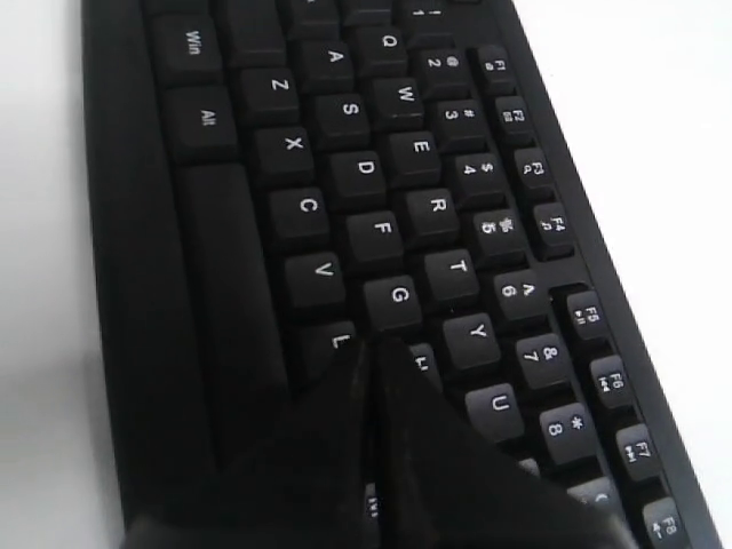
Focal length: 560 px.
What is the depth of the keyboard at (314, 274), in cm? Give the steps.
Actual span ≈ 14.8 cm
Endpoints: (97, 274), (615, 274)
Apparent span = 615 − 97 = 518 px
Depth = focal length × actual span / apparent span = 560 × 14.8 / 518 = 16.0 cm
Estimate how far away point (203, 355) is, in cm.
13.5
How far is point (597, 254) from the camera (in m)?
0.18
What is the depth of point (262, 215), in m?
0.15
